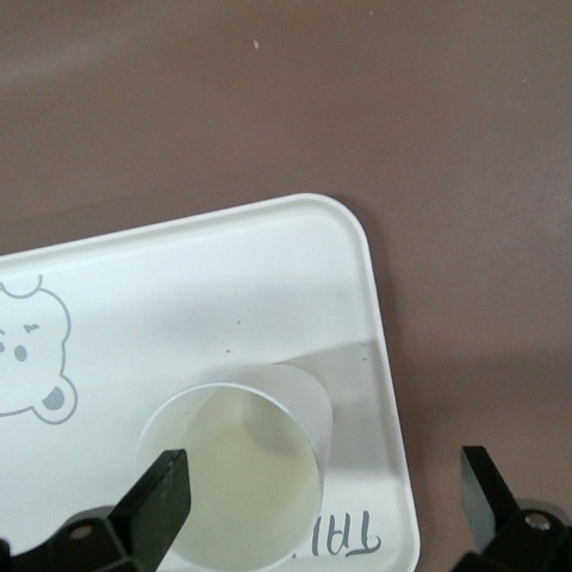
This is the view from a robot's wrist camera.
Q: Give the distance from the end effector fingertips to the tray @ column 210, row 286. Spell it out.
A: fourteen centimetres
